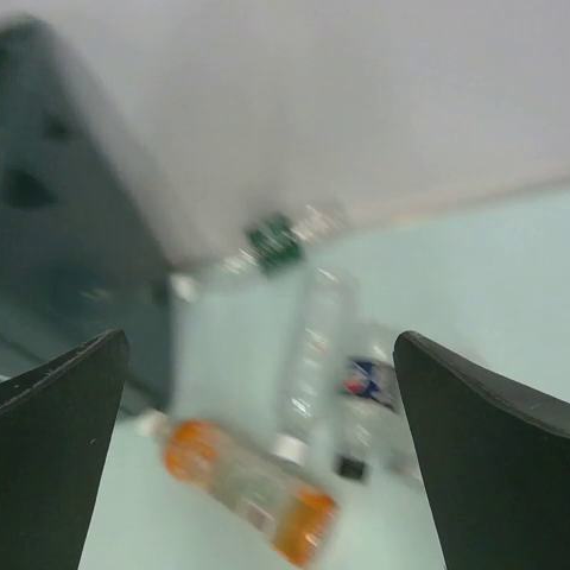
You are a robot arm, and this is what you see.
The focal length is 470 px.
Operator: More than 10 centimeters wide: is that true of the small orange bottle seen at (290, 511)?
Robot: No
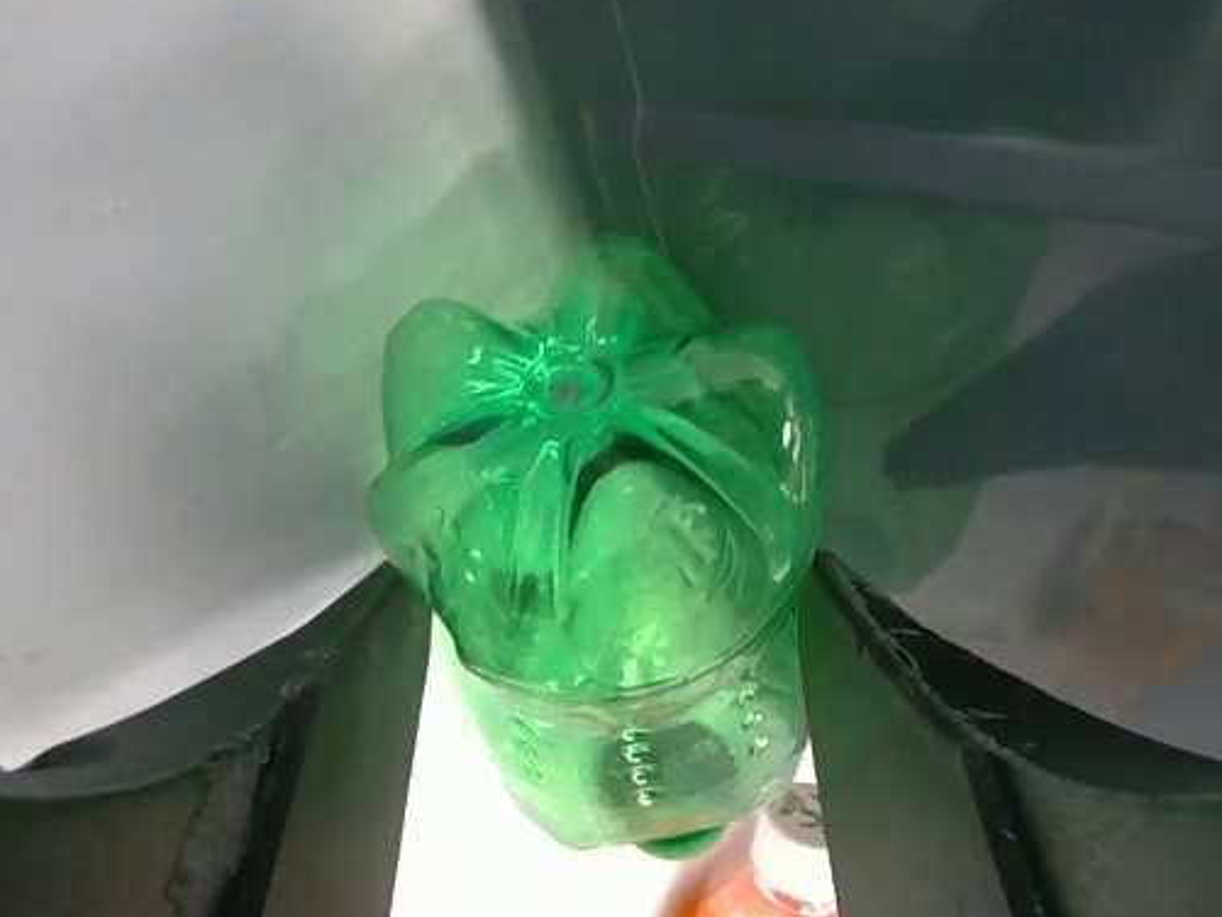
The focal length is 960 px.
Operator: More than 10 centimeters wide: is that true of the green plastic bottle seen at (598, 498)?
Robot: No
